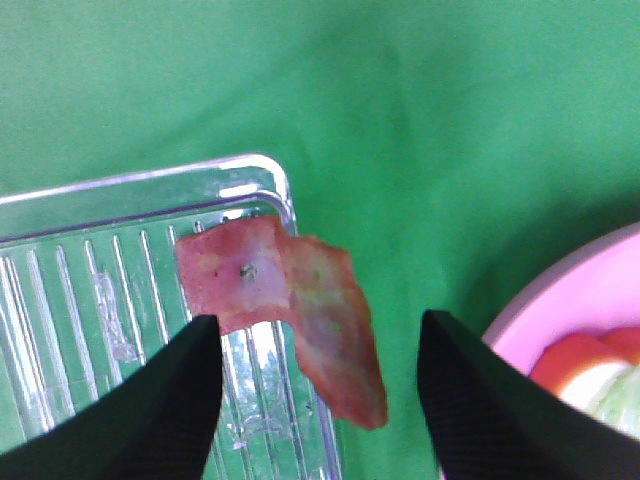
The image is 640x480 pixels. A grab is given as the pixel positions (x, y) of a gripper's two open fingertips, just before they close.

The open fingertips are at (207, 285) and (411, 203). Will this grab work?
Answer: Yes

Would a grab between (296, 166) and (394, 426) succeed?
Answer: Yes

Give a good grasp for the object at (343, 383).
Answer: [[240, 294], [383, 228]]

